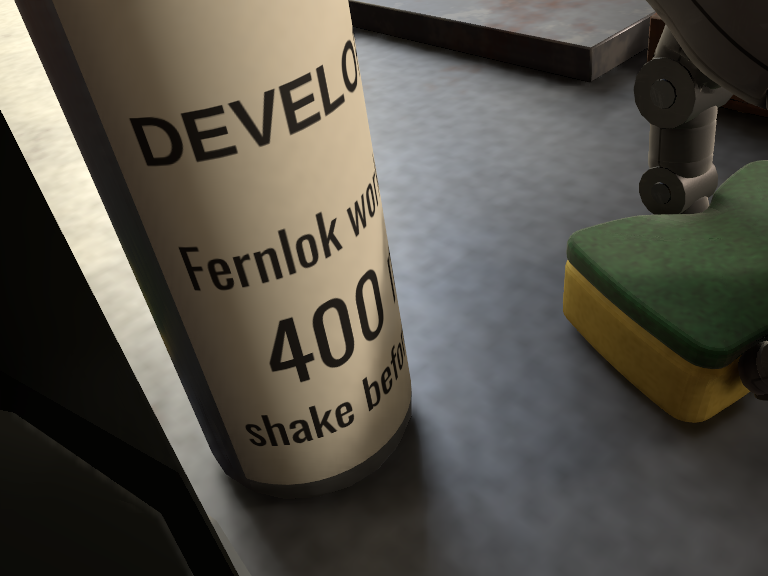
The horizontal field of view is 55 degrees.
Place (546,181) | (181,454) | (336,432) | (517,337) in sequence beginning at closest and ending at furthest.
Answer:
(336,432) → (181,454) → (517,337) → (546,181)

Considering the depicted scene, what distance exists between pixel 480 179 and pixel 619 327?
13.8 cm

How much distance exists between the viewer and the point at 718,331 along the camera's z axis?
19.9 cm

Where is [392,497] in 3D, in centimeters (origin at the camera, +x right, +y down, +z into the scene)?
(0.2, 6.0, 20.9)

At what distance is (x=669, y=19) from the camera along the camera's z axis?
6.73 inches

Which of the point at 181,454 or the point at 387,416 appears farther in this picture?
the point at 181,454

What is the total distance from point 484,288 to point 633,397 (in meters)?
0.073

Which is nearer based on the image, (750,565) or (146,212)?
(146,212)

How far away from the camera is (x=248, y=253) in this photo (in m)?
0.157

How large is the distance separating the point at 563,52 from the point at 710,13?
262 millimetres

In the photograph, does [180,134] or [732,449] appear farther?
[732,449]

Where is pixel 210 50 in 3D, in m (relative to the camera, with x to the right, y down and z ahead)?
(-0.031, -0.043, 0.131)

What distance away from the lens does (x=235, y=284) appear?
0.161m

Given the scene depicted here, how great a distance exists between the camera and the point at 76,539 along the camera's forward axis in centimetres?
2.2

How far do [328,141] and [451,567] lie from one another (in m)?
0.113

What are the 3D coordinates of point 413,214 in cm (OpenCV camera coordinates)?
(1.3, -3.3, 32.5)

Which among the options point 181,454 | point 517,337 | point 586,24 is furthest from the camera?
point 586,24

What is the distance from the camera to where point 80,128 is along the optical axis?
149mm

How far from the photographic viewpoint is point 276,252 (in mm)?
159

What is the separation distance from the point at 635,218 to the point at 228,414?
5.75 inches

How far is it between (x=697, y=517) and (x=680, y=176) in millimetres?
110

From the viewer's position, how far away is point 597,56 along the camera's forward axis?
40.1 centimetres

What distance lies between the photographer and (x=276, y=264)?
0.526 ft
